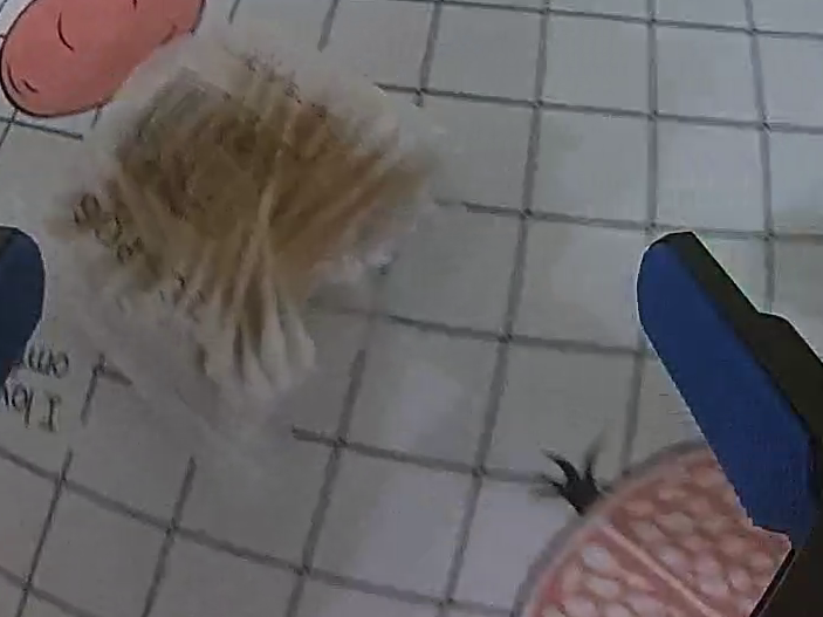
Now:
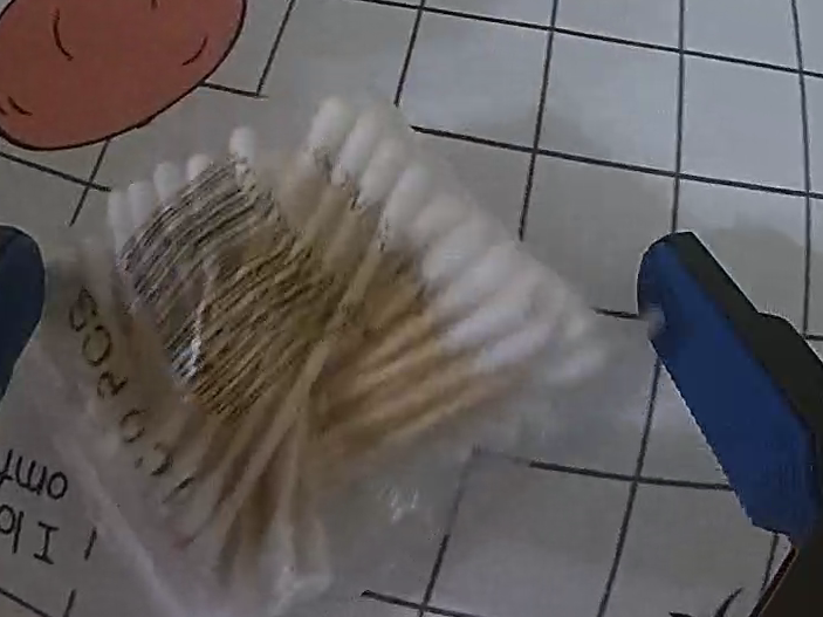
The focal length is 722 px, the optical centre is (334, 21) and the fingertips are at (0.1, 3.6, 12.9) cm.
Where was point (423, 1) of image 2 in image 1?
out of view
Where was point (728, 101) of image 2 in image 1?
[586, 47]
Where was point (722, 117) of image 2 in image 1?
[580, 59]
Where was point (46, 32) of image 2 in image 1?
[51, 31]
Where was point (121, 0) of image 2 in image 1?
[109, 3]
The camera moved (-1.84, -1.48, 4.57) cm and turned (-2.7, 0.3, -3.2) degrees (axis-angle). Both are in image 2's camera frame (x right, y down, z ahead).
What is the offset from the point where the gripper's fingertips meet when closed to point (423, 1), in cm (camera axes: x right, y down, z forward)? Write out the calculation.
Match in image 1: out of view, so can't triangulate
Estimated depth ~ 16.0 cm
Right of the camera = (x - centre x) * depth / focal length = (423 - 334) * 16.0 / 722 = 2.0 cm
Down from the camera = (y - centre y) * depth / focal length = (1 - 21) * 16.0 / 722 = -0.4 cm
Offset = (right, down, depth) - fingertips = (2.0, -0.4, 16.0) - (0.1, 3.6, 12.9) = (1.9, -4.0, 3.1) cm
Would the fingertips close on that exact spot? no
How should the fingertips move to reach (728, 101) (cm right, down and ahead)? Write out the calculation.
Match in image 1: (586, 47)
Lens distortion: too large to triangulate
Estimated depth ~ 13.3 cm
Right of the camera ~ 8.2 cm
Down from the camera ~ 1.6 cm
Offset = (right, down, depth) - fingertips = (8.2, 1.6, 13.3) - (0.1, 3.6, 12.9) = (8.1, -2.0, 0.4) cm
Would the fingertips close on that exact spot? no
